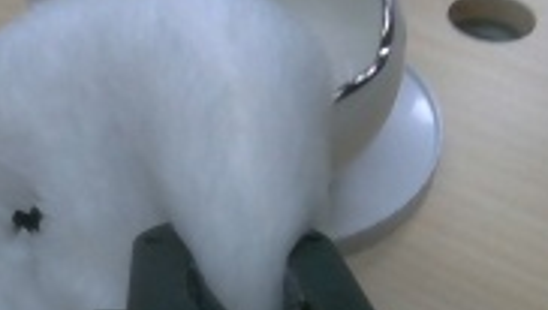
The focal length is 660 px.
**Give the depth of the spot at (64, 212) relative to the camera. Reply in plain English.**
0.119 metres, roughly.

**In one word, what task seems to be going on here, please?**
Grasping

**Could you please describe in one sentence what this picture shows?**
A gripper's two dark fingers are holding a fluffy white object in front of a pale, silver-rimmed container on a round light-grey base, all over a light wood-grain surface.

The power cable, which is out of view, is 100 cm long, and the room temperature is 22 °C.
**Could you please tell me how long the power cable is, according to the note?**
100 cm long

